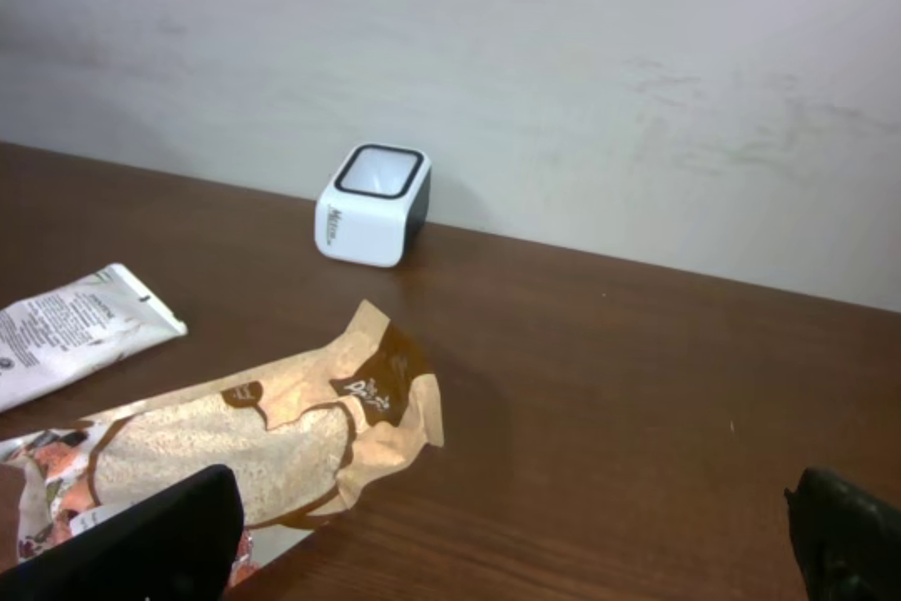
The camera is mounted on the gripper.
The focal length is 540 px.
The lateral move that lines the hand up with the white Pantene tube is 11.2 inches to the left.
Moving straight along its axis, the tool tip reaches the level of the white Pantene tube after 9.3 inches.
